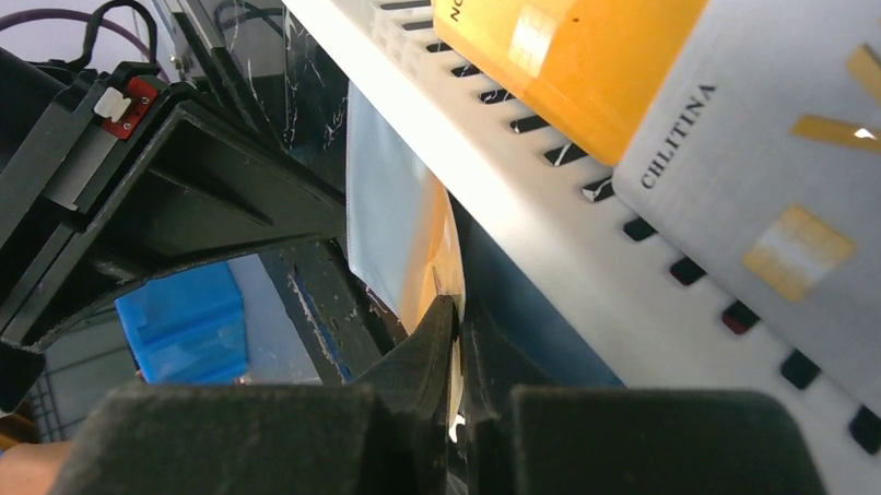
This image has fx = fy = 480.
### Find the left/right offset of the gold VIP card at pixel (771, 172) relative to the tips of the gripper.
right by 1.6 inches

### can u tell if the white slotted basket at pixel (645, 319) is left or right of gripper
right

